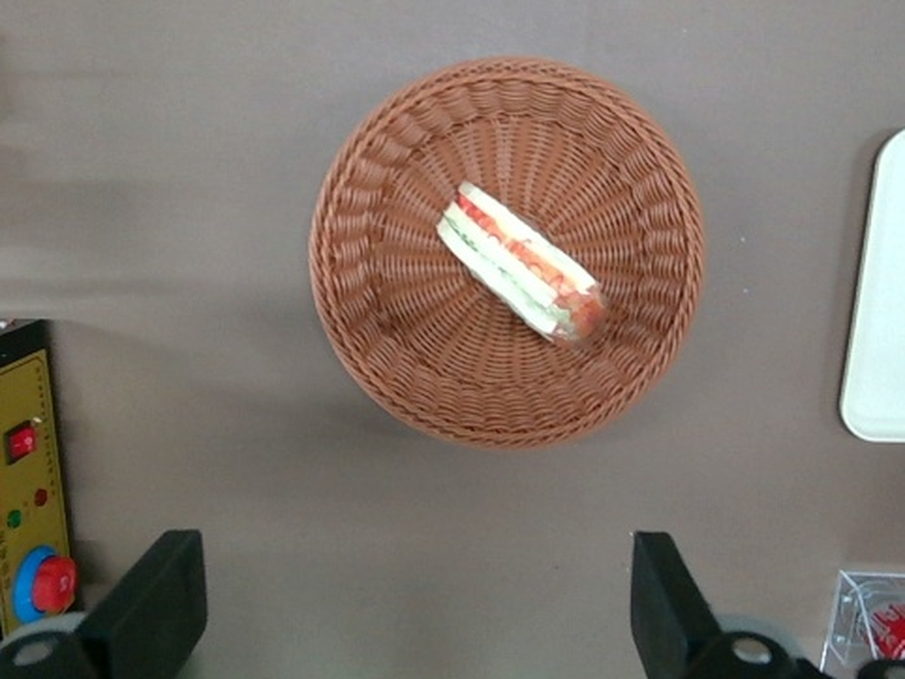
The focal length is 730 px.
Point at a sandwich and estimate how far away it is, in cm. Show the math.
Location: (521, 261)
Edge pixels: (496, 293), (542, 236)
Apparent span = √((542 − 496)² + (293 − 236)²) = 73 px
Physical span ≈ 5.1 cm
Distance = focal length × physical span ÷ apparent span = 730 × 5.1 ÷ 73 = 51.0 cm
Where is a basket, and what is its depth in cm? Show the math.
Location: (382, 244)
Edge pixels: (310, 253), (703, 253)
Apparent span = 703 − 310 = 393 px
Physical span ≈ 29.5 cm
Distance = focal length × physical span ÷ apparent span = 730 × 29.5 ÷ 393 = 54.8 cm
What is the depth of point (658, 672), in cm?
12.6
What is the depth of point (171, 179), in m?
0.582
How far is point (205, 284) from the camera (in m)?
0.600
